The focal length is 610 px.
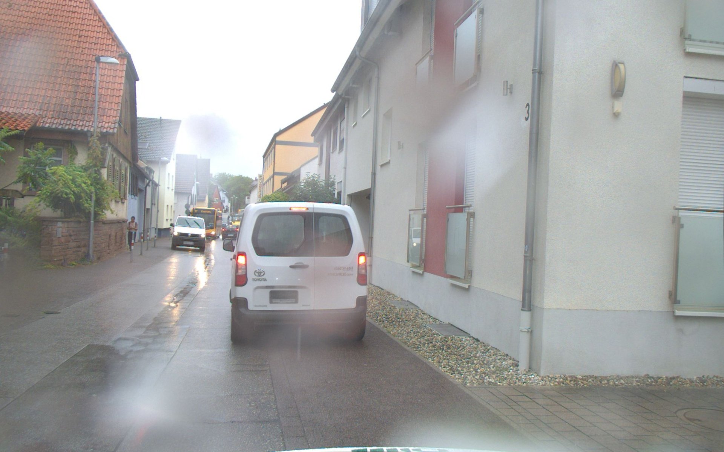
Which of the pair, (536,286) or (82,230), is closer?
(536,286)

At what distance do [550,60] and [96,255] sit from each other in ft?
58.6

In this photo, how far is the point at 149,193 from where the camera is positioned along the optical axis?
148 feet

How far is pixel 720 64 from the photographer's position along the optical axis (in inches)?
274

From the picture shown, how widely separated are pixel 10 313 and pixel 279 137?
48.0 meters

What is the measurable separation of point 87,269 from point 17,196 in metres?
3.59

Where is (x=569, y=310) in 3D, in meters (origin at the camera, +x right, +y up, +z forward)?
(2.20, -0.92, 6.64)

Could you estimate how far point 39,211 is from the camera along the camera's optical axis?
20.5 meters

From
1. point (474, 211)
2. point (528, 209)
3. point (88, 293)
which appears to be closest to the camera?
point (528, 209)

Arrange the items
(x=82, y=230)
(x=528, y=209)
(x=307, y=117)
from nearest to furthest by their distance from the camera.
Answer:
(x=528, y=209) < (x=82, y=230) < (x=307, y=117)

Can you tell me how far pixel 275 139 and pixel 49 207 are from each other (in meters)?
36.7

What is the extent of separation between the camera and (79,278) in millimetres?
15291

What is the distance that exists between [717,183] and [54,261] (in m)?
16.7

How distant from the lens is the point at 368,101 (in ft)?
64.0

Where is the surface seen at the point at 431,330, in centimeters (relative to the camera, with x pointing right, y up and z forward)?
(97, -156, 923)

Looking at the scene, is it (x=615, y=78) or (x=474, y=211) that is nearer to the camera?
(x=615, y=78)

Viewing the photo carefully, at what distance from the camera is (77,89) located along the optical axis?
71.6 ft

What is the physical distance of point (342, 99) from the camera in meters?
22.6

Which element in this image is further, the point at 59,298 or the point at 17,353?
the point at 59,298

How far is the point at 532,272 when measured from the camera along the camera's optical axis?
267 inches

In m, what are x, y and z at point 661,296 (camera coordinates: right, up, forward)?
(3.30, -0.79, 6.84)

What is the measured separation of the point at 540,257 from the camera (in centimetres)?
683

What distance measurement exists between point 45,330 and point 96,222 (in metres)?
13.1
